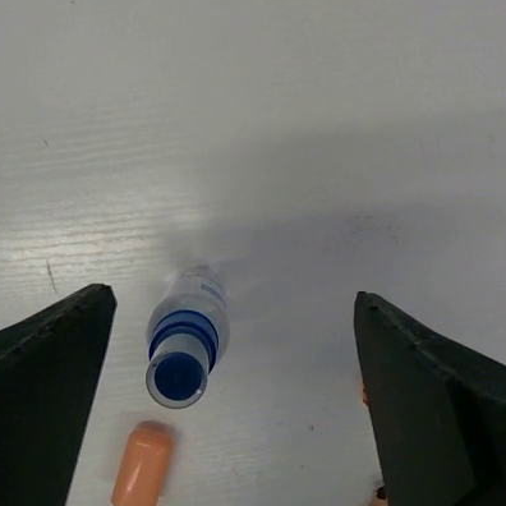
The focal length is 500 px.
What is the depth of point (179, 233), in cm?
26.5
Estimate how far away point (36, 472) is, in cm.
10.0
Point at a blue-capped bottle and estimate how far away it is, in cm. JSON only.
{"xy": [189, 332], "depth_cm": 15.5}
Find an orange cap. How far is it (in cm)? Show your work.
Location: (150, 447)
Edge pixels: (122, 462), (165, 473)
Size in the image = √((165 - 122)² + (473 - 462)²) = 44 px
Physical size ≈ 2.3 cm
Distance from the camera = focal length · physical size / size in the image = 500 · 2.3 / 44 = 26.1 cm
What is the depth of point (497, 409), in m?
0.063
